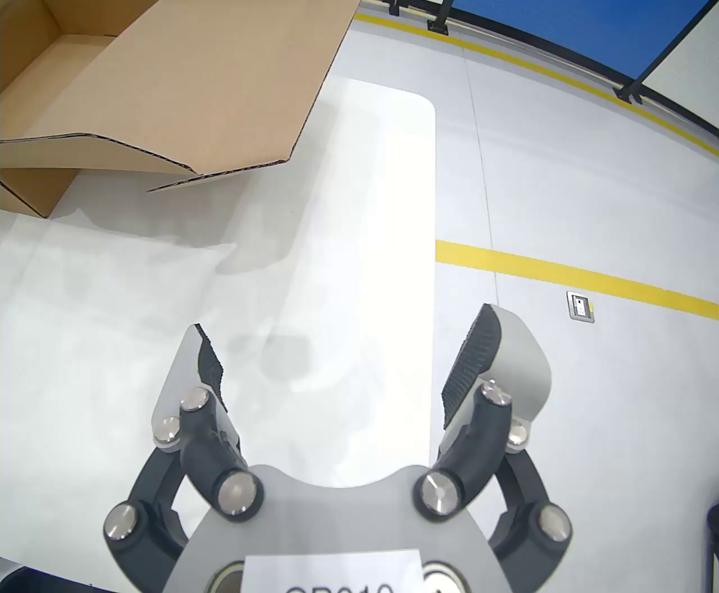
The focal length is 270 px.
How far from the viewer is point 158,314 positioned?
22.8 centimetres

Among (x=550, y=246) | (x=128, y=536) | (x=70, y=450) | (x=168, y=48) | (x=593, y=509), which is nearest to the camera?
(x=128, y=536)

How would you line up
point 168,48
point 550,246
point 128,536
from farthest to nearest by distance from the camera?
point 550,246 → point 168,48 → point 128,536

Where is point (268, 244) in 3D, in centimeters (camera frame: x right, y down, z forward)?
(-8.1, -4.8, 25.6)

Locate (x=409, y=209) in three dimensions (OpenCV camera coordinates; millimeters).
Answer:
(60, -90, 281)

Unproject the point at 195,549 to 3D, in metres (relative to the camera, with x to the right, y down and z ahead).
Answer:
(-0.031, 0.050, 0.051)

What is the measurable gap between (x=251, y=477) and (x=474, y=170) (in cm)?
127.4

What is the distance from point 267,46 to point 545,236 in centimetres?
113.9

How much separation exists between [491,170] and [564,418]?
94.4 centimetres

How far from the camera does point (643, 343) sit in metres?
0.91

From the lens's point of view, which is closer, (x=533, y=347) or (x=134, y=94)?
(x=533, y=347)

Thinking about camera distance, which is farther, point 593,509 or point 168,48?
point 593,509

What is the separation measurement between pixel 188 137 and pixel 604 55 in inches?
87.04

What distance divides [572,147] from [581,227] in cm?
47.4

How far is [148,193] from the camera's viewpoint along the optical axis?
26.5 cm

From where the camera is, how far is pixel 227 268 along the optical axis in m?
0.24

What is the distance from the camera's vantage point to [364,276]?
0.25 metres

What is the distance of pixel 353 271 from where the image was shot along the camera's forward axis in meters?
0.25

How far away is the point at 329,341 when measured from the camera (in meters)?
0.23

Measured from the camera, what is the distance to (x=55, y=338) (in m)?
0.21

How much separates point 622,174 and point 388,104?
1.57 meters

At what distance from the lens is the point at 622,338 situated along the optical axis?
90.6cm

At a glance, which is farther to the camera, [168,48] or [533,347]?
[168,48]
